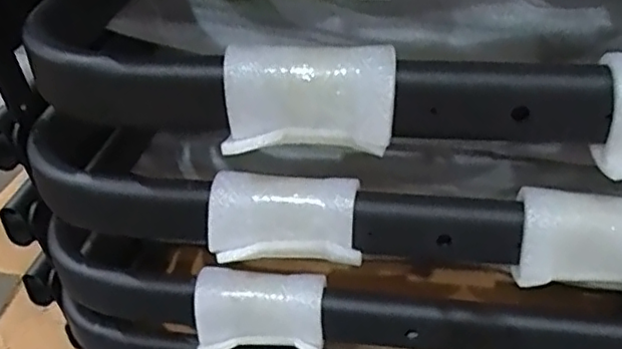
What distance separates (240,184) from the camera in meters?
0.346

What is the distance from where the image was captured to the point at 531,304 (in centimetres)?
37.2

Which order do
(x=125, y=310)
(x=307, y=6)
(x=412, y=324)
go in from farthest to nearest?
1. (x=307, y=6)
2. (x=125, y=310)
3. (x=412, y=324)

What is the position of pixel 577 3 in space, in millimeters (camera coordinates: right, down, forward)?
(191, -122, 445)

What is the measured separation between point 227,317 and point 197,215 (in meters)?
0.082

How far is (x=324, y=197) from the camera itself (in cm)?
33.8

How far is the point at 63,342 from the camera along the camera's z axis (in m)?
0.620

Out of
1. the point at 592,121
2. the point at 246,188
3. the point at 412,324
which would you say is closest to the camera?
the point at 592,121

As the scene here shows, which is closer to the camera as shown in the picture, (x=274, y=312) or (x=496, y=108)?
(x=496, y=108)

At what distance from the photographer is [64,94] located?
0.373m

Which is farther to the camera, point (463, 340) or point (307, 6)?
point (307, 6)

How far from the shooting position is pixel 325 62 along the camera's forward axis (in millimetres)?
289

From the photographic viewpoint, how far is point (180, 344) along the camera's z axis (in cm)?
46.9

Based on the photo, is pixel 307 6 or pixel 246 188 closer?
pixel 246 188

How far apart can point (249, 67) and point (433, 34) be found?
0.229m

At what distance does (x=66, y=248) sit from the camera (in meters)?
0.442

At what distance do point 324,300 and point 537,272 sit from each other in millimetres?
130

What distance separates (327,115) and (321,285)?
0.138 m

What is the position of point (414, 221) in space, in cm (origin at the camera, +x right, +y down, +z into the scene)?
(5.7, 2.6, 34.3)

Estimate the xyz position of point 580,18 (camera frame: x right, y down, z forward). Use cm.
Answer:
(19.2, -11.1, 44.2)

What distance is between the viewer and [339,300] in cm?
39.2

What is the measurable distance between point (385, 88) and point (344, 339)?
199 mm

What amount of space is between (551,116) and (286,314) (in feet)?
0.657
